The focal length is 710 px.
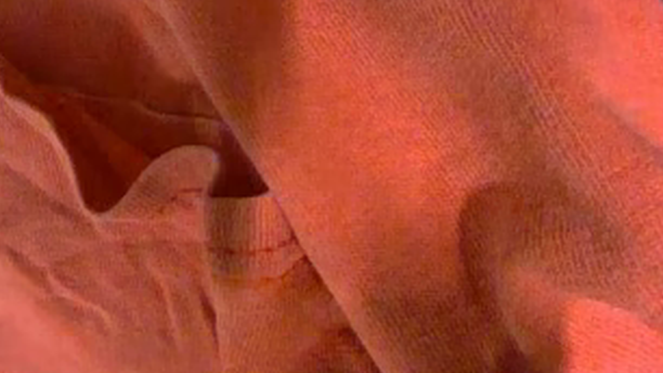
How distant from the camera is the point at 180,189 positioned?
12.7cm

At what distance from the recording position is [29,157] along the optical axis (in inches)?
5.53

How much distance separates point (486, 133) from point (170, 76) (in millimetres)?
68

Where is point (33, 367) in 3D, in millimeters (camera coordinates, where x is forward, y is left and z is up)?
(158, 69, -42)

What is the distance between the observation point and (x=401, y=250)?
0.10 metres

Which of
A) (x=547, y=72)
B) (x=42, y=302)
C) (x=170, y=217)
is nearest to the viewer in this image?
(x=547, y=72)

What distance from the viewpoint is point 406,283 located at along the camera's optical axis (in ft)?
0.32

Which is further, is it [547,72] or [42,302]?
[42,302]

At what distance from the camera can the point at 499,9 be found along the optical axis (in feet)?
0.28

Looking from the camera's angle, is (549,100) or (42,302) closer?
(549,100)

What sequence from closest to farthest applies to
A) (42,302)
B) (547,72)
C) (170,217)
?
(547,72) < (170,217) < (42,302)

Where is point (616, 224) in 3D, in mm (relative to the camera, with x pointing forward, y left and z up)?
(82, -32, -4)

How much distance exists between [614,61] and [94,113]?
0.310 feet

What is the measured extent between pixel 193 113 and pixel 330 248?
46 mm

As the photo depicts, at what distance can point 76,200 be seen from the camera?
0.13m

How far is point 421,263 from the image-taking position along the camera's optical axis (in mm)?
97

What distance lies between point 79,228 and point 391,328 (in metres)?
0.07

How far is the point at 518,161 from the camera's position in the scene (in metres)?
0.09

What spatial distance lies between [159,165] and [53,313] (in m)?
0.05

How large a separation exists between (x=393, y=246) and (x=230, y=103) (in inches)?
1.24

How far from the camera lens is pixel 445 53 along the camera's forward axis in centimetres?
9.0

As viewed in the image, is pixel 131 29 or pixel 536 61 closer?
pixel 536 61

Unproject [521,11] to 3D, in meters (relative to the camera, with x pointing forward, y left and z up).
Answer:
(0.086, -0.023, 0.021)
